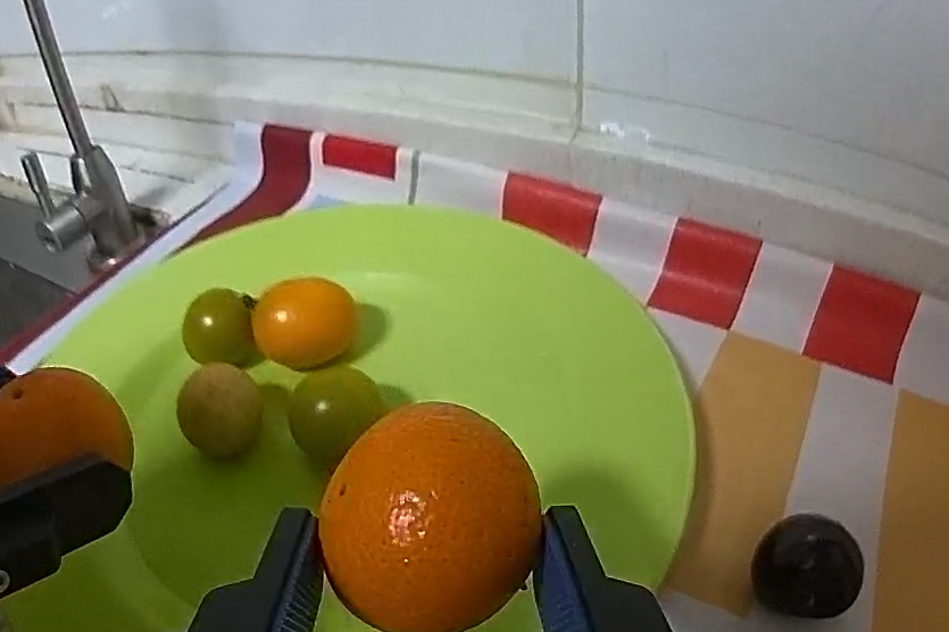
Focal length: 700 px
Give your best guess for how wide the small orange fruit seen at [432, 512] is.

0.038 m

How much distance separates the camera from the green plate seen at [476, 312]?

0.243 m

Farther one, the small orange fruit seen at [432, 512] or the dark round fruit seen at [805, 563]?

the dark round fruit

